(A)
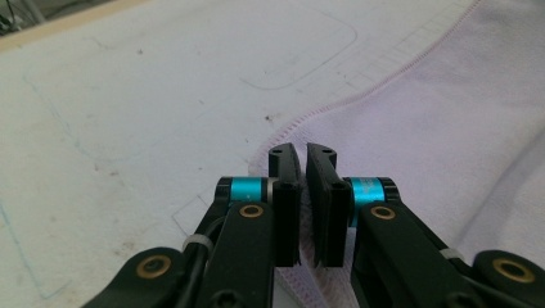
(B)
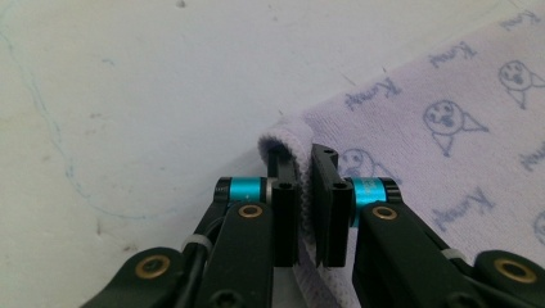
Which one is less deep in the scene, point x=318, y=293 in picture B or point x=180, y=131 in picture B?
Point x=318, y=293 in picture B
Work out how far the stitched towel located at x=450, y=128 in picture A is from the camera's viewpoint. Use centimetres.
21.0 cm
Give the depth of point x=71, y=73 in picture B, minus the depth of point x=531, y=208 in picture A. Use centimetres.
-3.1 cm
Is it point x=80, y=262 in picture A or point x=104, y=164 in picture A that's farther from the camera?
Point x=104, y=164 in picture A
